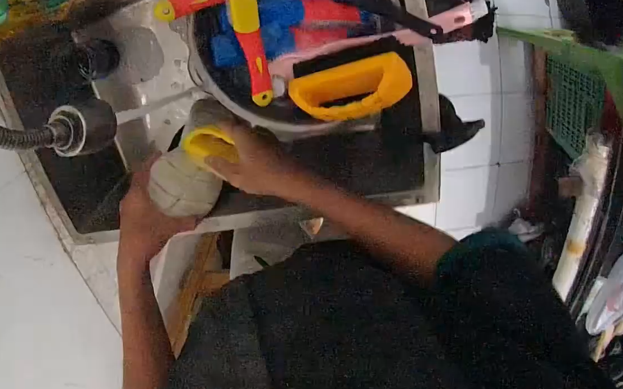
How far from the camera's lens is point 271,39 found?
333mm

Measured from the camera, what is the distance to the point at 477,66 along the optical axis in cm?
108.0

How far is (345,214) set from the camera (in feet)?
1.27

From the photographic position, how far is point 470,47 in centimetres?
104.0

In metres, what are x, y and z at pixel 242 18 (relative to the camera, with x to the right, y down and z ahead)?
(-0.056, -0.167, 0.290)

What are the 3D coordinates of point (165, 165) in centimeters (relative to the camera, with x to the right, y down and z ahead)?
(-20.0, -4.1, 44.4)

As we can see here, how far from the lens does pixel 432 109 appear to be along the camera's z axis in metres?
0.39

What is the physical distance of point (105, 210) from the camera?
0.53m

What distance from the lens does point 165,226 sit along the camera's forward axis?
0.40 meters

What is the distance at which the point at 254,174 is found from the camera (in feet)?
1.34

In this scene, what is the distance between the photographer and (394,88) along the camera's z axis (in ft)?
0.93

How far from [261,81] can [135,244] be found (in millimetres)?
236

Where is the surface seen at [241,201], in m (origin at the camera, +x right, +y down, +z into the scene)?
(-0.104, 0.010, 0.504)
